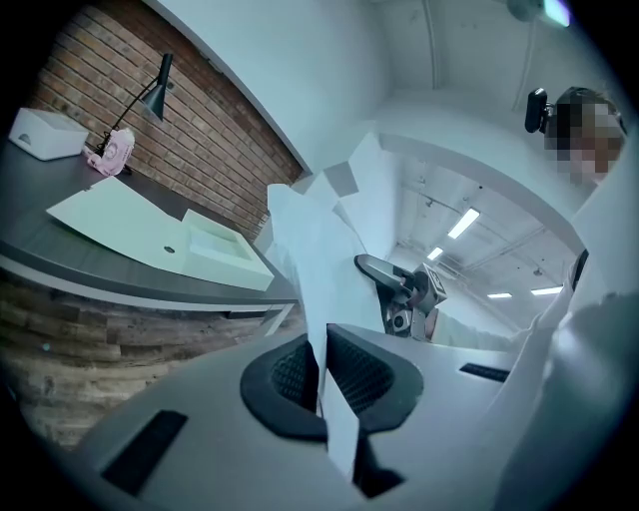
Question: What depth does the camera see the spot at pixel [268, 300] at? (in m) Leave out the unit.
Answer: 0.422

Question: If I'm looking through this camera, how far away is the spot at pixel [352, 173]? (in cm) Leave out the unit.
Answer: 114.8

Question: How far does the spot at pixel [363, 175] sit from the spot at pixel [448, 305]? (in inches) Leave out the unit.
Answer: 227.8

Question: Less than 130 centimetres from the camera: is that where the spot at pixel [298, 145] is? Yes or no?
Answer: yes

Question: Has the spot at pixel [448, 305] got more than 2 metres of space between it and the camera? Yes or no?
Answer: yes

